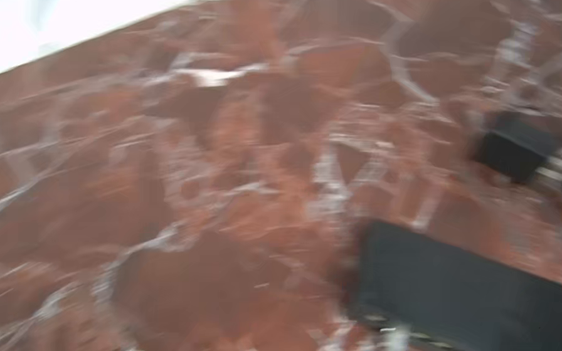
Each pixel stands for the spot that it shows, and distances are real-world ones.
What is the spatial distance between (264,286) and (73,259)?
0.457ft

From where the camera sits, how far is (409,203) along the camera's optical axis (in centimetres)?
35.9

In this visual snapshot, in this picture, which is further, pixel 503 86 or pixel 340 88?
pixel 503 86

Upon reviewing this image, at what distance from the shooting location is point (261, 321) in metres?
0.285

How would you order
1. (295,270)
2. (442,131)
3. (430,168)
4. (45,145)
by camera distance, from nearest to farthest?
1. (295,270)
2. (45,145)
3. (430,168)
4. (442,131)

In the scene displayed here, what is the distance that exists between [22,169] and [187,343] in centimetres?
18.9

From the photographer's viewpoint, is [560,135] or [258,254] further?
[560,135]

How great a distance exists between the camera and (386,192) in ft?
1.185

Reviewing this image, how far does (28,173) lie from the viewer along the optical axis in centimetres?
31.4

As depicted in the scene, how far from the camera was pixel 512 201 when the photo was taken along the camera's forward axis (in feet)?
1.234

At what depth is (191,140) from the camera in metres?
0.358

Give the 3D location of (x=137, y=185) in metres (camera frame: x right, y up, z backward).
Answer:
(-0.116, -0.008, -0.325)

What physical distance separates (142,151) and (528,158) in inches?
12.15

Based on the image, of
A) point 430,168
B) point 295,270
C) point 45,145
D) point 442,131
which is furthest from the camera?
point 442,131

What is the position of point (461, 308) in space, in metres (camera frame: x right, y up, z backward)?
(0.114, -0.081, -0.287)

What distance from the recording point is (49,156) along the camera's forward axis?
1.068 ft

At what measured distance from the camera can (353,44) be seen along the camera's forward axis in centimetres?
45.1

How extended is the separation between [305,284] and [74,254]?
0.554 ft

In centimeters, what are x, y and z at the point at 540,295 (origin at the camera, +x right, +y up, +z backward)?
(16.7, -7.5, -30.1)

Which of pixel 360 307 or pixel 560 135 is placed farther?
pixel 560 135

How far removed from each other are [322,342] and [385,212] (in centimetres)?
11.4

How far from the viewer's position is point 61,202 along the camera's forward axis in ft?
1.004

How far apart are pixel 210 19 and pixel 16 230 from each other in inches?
10.65
